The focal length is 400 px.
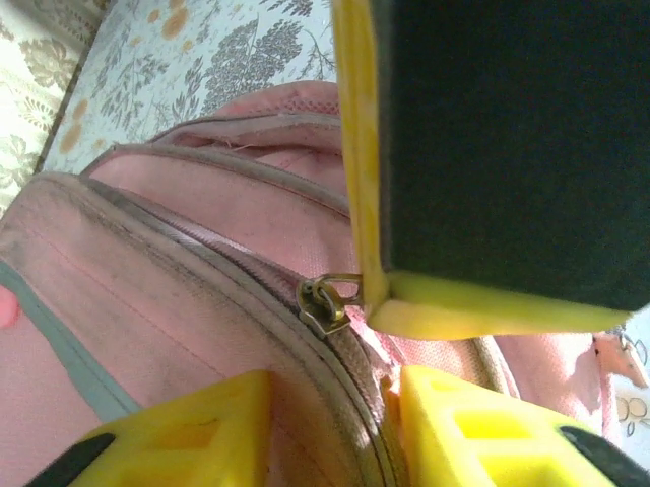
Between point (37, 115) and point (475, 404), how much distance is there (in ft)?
1.98

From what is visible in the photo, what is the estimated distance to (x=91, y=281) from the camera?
0.415 feet

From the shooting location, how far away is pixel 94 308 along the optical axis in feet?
0.41

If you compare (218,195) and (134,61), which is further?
(134,61)

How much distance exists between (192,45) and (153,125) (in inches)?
3.66

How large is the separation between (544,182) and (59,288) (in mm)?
154

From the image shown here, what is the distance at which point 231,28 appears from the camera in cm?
37.3

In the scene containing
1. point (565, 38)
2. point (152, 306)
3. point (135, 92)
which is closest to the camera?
point (565, 38)

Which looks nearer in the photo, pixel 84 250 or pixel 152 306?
pixel 152 306

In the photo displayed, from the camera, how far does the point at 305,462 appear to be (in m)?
0.08

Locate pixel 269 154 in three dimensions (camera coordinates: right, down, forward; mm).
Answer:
(-24, -37, 162)

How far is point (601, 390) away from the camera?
10.9 centimetres

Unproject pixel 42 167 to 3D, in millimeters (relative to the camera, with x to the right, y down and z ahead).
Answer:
(-357, -95, 488)

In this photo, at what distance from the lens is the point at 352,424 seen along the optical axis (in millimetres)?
74

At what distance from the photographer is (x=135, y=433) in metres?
0.07

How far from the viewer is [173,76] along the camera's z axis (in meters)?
0.40

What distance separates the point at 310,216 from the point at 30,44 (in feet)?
1.85

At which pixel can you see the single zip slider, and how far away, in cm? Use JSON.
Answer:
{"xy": [323, 302], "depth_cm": 8.1}
